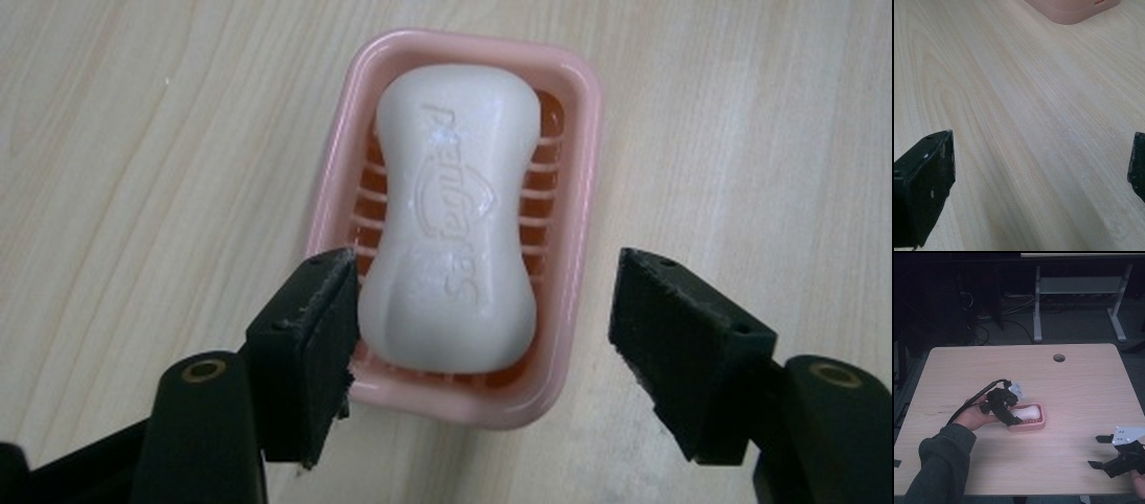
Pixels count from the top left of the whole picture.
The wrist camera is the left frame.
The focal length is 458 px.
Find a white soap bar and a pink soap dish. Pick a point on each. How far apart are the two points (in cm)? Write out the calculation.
White soap bar: at (452, 221), depth ≈ 12.4 cm
Pink soap dish: at (583, 147), depth ≈ 14.1 cm
Gap across the image ≈ 4.7 cm
Depth gap = 14.1 − 12.4 = 1.7 cm
Straight-line distance = √(gap across the image² + depth gap²) = √(4.7² + 1.7²) = 5.0 cm
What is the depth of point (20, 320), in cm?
17.7
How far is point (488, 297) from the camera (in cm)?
12.1
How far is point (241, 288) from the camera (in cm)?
17.4
